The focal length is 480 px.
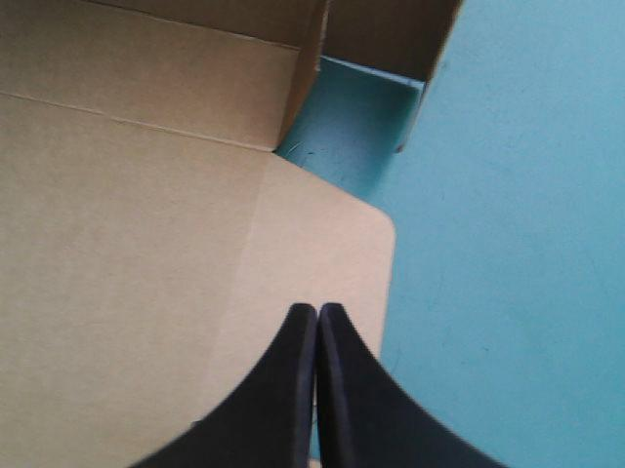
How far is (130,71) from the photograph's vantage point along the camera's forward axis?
1.172ft

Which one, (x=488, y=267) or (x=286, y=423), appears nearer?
(x=286, y=423)

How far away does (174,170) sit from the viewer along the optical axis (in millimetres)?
330

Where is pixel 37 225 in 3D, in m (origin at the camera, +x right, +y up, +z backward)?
(-0.171, -0.009, -0.304)

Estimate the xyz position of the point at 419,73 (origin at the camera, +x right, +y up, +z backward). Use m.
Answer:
(0.081, 0.104, -0.364)

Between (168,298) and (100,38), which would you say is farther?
(100,38)

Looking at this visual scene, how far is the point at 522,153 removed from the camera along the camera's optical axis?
1.225 feet

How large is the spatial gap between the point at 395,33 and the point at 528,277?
0.634 feet

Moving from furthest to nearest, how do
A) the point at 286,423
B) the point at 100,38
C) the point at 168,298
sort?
the point at 100,38 → the point at 168,298 → the point at 286,423

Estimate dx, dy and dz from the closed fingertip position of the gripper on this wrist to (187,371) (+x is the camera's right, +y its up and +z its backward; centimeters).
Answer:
(-7.3, -6.1, -15.7)

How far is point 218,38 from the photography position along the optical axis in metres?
0.380

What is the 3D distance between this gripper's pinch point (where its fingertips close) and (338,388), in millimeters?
41

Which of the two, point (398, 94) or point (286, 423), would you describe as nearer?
point (286, 423)

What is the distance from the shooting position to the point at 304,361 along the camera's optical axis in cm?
9.0

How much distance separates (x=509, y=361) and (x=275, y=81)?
0.255 metres

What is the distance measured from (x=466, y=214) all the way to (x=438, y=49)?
0.116 meters

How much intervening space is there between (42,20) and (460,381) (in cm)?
39.0

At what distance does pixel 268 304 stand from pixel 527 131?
0.246 m

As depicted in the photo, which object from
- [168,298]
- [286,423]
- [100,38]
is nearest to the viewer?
[286,423]

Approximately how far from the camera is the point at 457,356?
30.4 centimetres

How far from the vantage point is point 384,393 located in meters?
0.079

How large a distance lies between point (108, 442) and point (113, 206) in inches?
5.49

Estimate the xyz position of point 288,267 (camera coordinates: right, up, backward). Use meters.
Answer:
(-0.015, -0.037, -0.313)

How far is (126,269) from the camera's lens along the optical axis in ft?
0.982

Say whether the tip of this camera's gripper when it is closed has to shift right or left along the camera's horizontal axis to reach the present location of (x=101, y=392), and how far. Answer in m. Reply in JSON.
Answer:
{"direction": "left", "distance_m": 0.118}

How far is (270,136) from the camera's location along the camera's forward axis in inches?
13.80

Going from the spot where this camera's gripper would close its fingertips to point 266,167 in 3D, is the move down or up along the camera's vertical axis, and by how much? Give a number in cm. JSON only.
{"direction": "up", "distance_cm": 6.3}
